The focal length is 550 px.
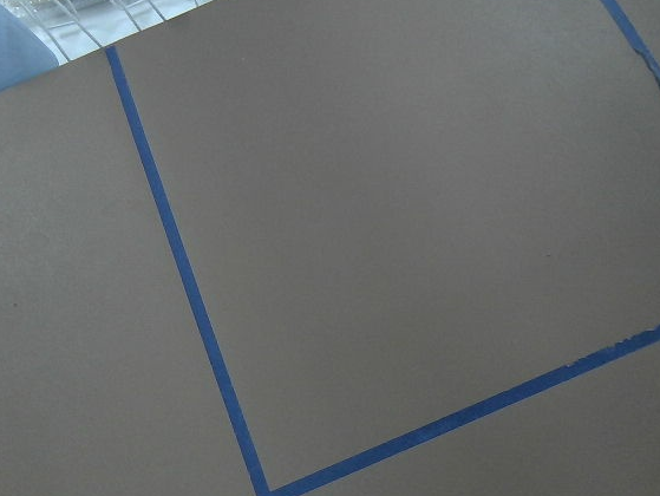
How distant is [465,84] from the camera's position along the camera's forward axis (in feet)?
1.461

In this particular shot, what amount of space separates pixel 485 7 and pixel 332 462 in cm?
38.3

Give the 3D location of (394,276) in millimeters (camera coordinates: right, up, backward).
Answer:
(49, -22, -417)

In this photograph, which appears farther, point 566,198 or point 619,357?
point 566,198

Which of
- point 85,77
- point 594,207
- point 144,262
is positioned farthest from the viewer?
point 85,77

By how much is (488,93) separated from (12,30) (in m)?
0.411

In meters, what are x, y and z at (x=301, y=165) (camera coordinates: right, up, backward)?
(-0.023, 0.067, -0.445)

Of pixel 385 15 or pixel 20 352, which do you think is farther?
pixel 385 15

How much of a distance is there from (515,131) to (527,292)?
0.128m

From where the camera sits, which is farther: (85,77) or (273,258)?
(85,77)

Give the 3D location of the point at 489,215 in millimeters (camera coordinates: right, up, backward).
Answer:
(122, 25, -420)

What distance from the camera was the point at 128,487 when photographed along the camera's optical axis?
40.4 centimetres

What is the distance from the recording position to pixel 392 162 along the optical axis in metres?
0.437

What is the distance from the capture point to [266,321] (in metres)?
0.420

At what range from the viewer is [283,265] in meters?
0.428

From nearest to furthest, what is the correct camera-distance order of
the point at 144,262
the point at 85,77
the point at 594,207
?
the point at 594,207
the point at 144,262
the point at 85,77

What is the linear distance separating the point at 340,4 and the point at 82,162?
0.260m

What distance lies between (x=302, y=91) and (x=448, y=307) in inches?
8.41

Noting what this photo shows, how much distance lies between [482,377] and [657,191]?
193 millimetres

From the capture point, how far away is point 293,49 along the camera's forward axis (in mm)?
469

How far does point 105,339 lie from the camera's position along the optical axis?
0.430 metres

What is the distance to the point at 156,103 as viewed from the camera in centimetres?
47.1

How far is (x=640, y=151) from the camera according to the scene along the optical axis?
418 mm
